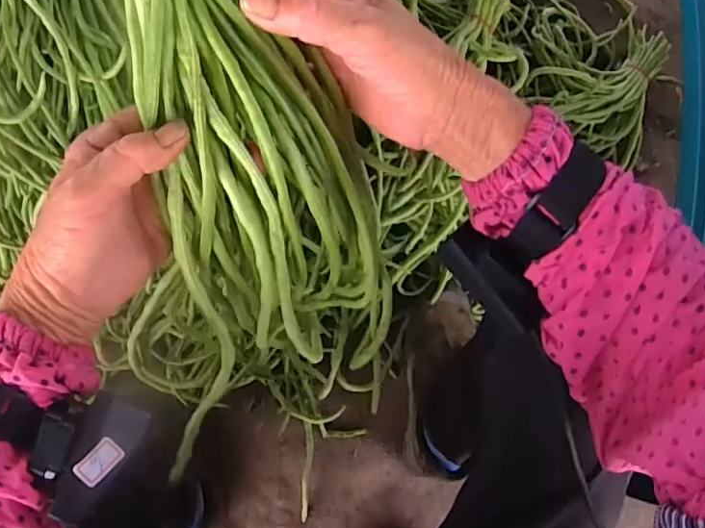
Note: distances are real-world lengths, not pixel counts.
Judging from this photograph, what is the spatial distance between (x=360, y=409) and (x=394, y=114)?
1.642 feet

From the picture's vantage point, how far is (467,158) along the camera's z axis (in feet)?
0.951

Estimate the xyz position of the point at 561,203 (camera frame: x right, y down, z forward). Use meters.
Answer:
(0.105, -0.025, 0.278)

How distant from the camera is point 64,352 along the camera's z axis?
0.857 feet

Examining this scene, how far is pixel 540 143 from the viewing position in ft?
0.873

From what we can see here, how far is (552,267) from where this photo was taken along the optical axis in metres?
0.282

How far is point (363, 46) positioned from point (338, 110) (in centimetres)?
7.3

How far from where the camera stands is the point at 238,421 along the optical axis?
0.712m

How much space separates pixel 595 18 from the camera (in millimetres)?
838

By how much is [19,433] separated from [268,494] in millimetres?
516

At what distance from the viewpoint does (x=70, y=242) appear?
9.79 inches

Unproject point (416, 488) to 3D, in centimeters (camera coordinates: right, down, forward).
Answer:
(9.9, 28.0, 72.0)

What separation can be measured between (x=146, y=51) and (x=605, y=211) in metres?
0.231

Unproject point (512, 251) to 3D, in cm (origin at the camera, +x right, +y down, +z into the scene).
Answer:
(8.4, -0.5, 29.8)

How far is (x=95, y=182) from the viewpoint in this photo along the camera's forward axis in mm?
244

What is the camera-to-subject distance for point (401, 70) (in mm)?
256
